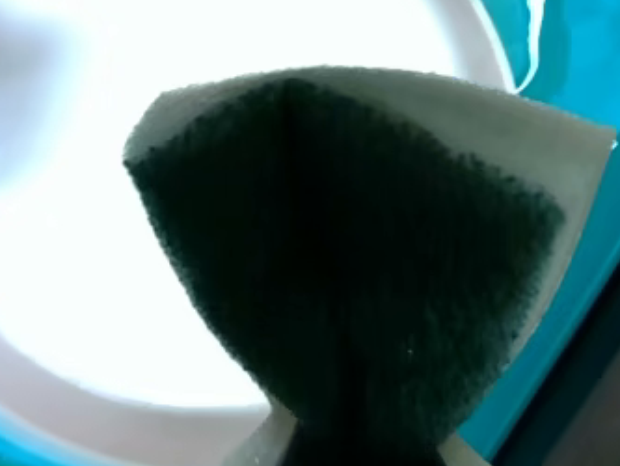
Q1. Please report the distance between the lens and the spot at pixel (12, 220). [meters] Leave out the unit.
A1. 0.191

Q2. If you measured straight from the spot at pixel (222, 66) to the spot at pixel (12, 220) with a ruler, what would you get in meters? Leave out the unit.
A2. 0.081

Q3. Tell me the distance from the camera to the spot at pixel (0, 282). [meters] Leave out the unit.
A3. 0.196

